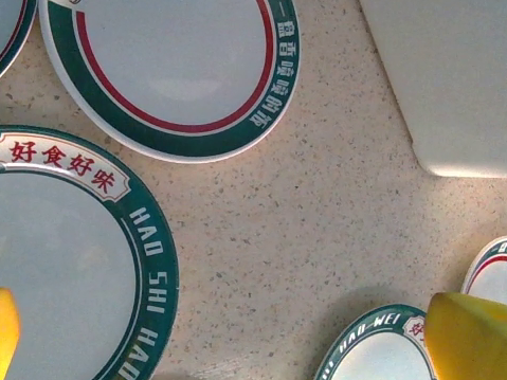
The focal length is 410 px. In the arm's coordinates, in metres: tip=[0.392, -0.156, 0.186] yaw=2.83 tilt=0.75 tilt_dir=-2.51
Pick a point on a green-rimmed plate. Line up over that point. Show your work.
Green-rimmed plate: at (169, 24)
Where the gripper would land: (83, 249)
Error right in the picture ≈ 0.050 m
Error up in the picture ≈ 0.147 m
Picture right, in the arm's axes = (cos(yaw), sin(yaw)) = (cos(2.83), sin(2.83)) = (-0.952, 0.307)
Picture up, in the arm's axes = (-sin(yaw), cos(yaw)) = (-0.307, -0.952)
Move = error right · picture right + error up · picture up = 0.050 · (-0.952, 0.307) + 0.147 · (-0.307, -0.952) = (-0.093, -0.125) m
New position = tip + move = (0.392, -0.156) + (-0.093, -0.125) = (0.299, -0.281) m
Distance to move = √((-0.093)² + (-0.125)²) = 0.156 m
Already lined up (within 0.02 m)? 0.156 ≥ 0.02, so no
